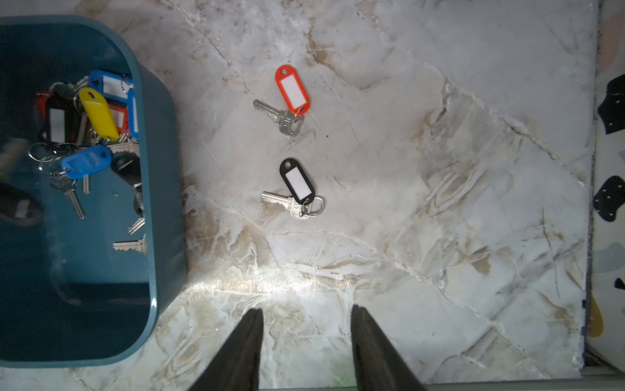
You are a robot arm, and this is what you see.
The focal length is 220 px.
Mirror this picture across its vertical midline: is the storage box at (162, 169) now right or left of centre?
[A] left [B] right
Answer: [B] right
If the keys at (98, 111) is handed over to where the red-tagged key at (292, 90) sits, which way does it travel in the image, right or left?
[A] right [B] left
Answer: [A] right
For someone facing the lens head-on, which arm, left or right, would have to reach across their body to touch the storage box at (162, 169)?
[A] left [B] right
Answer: [A] left
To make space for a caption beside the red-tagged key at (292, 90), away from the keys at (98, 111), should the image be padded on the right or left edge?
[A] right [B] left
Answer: [A] right
